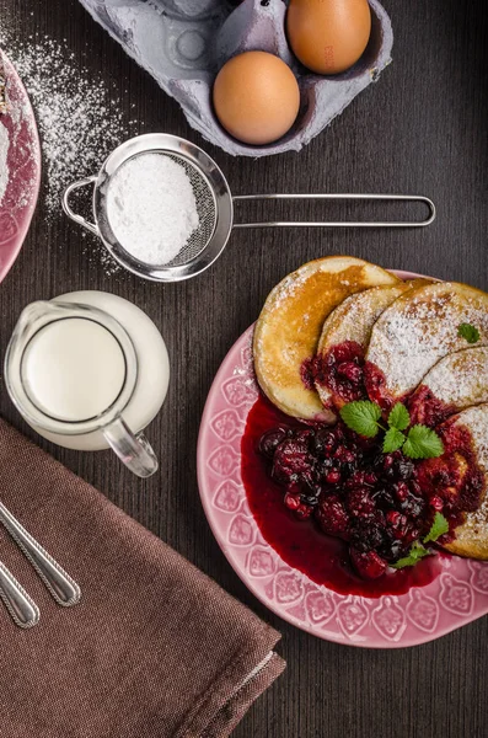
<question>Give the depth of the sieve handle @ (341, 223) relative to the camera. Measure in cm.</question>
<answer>about 65.0cm</answer>
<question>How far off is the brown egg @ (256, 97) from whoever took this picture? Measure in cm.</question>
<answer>about 60.0cm</answer>
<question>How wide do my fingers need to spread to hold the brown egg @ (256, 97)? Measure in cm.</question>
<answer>about 4.4cm</answer>
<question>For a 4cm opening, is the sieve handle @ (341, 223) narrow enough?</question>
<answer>yes</answer>
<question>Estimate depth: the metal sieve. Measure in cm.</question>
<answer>about 63.6cm</answer>
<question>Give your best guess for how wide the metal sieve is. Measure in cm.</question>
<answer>about 6.3cm</answer>
